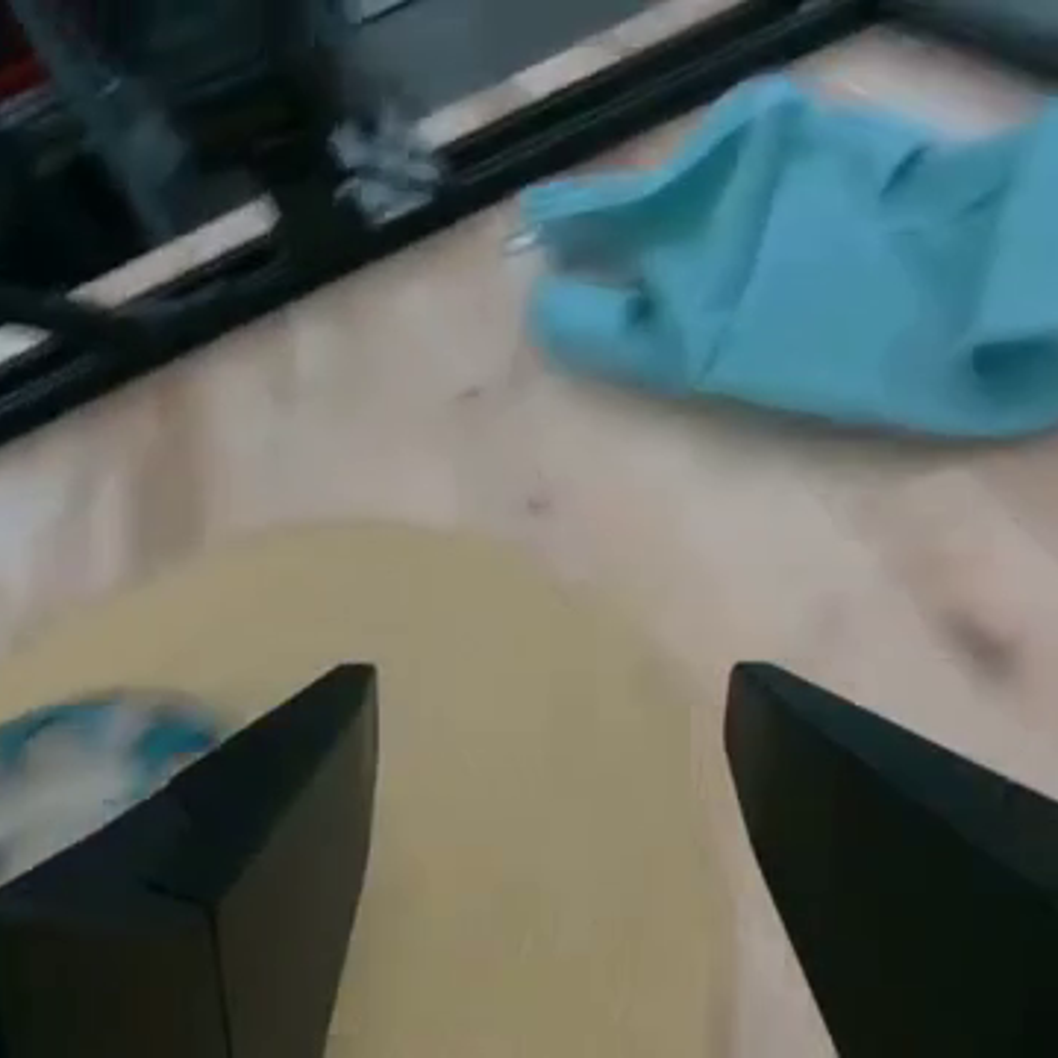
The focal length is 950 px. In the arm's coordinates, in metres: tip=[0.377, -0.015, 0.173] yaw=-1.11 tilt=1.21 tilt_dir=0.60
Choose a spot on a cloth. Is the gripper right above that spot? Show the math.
Cloth: pixel (862, 274)
Where the gripper would land: below the image
Gap right in the image ≈ 0.103 m
Gap up in the image ≈ 0.265 m
Image right, in the arm's axes = (cos(yaw), sin(yaw)) = (cos(-1.11), sin(-1.11)) = (0.445, -0.896)
Image up, in the arm's axes = (-sin(yaw), cos(yaw)) = (0.896, 0.445)
Move = gap right * image right + gap up * image up = 0.103 * (0.445, -0.896) + 0.265 * (0.896, 0.445) = (0.283, 0.026) m
Target = tip + move = (0.377, -0.015) + (0.283, 0.026) = (0.660, 0.011) m
Distance to move = sqrt(0.283^2 + 0.026^2) = 0.284 m
Lined up (within 0.02 m)? 0.284 >= 0.02, so no
